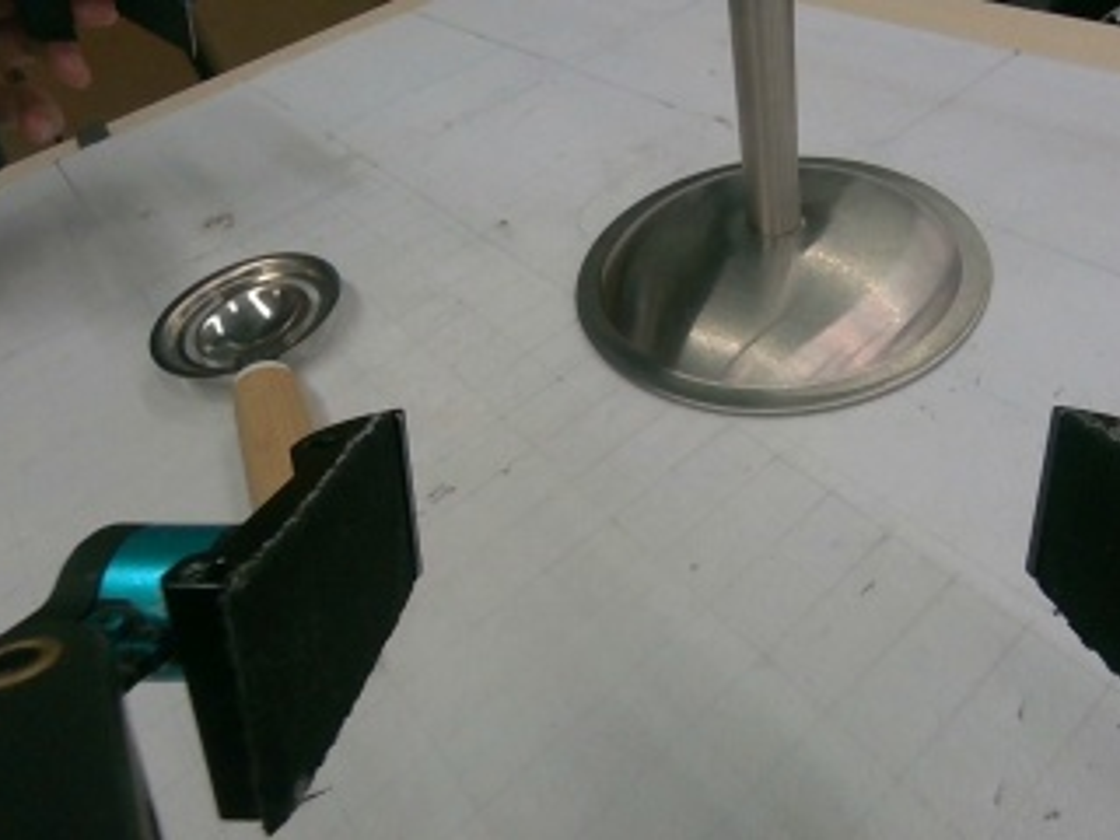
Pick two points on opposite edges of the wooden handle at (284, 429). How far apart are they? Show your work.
Actual size ≈ 2.2 cm
Edges: (238, 438), (311, 425)
Size in pixels = √((311 - 238)² + (438 - 425)²) = 74 px
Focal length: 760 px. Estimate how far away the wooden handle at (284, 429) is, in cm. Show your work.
Distance = focal length · actual size / size in pixels = 760 · 2.2 / 74 = 22.6 cm
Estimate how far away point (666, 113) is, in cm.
37.6
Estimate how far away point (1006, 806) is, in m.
0.15
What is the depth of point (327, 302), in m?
0.30
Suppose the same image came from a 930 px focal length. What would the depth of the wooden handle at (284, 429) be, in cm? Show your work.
Distance = focal length · actual size / size in pixels = 930 · 2.2 / 74 = 27.6 cm
